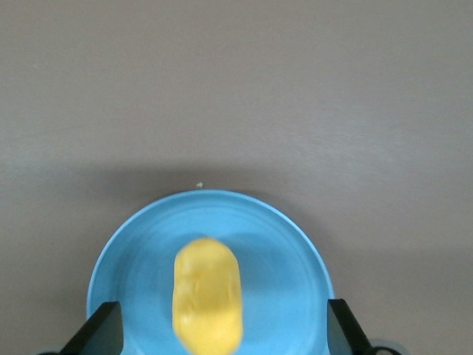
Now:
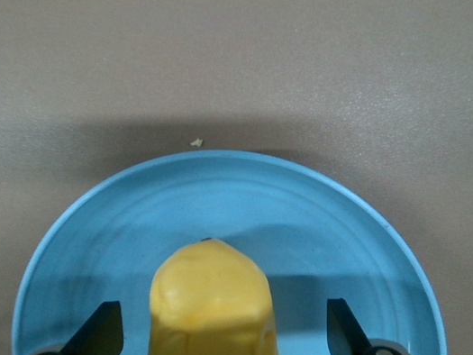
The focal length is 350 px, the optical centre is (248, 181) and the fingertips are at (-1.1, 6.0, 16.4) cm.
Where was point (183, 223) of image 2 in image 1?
[190, 230]
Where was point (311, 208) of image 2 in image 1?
[264, 224]
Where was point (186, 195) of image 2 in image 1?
[192, 215]
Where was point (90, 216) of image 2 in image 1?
[137, 225]
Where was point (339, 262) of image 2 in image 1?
[278, 252]
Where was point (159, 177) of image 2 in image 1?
[177, 204]
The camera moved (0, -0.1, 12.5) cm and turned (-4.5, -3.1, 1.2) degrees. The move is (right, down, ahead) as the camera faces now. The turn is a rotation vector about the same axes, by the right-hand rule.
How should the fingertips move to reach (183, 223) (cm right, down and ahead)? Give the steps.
Match in image 1: (190, 230)
Lens distortion: small
With the camera's turn undone = (190, 230) rotated by (4.5, 3.1, -1.2) degrees = (210, 203)
Disparity in x = 210 − 183 = 27 px
Pixels from centre = 210 − 248 = -38 px
Depth = (focal length × move right − pixels from centre × move ahead) / disparity = (350 × 0 − (-38) × 12.5) / 27 = (0 − (-475)) / 27 = 475 / 27 = 17.6 cm
Right of the camera = (x − centre x) × depth / focal length = (183 − 248) × 17.6 / 350 = -3.3 cm
Down from the camera = (y − centre y) × depth / focal length = (223 − 181) × 17.6 / 350 = 2.1 cm
Offset = (right, down, depth) − fingertips = (-3.3, 2.1, 17.6) − (-1.1, 6.0, 16.4) = (-2.2, -3.9, 1.2) cm
If I closed now, would that point be between the fingertips? no
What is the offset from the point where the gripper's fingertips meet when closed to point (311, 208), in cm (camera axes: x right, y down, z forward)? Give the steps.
Match in image 1: (264, 224)
Lens distortion: small
With the camera's turn undone = (264, 224) rotated by (4.5, 3.1, -1.2) degrees = (283, 196)
Disparity in x = 283 − 311 = -28 px
Pixels from centre = 283 − 248 = 35 px
Depth = (focal length × move right − pixels from centre × move ahead) / disparity = (350 × 0 − 35 × 12.5) / (-28) = (0 − 437.5) / (-28) = -437.5 / (-28) = 15.6 cm
Right of the camera = (x − centre x) × depth / focal length = (311 − 248) × 15.6 / 350 = 2.8 cm
Down from the camera = (y − centre y) × depth / focal length = (208 − 181) × 15.6 / 350 = 1.2 cm
Offset = (right, down, depth) − fingertips = (2.8, 1.2, 15.6) − (-1.1, 6.0, 16.4) = (3.9, -4.8, -0.8) cm
If I closed now, would that point be between the fingertips? no
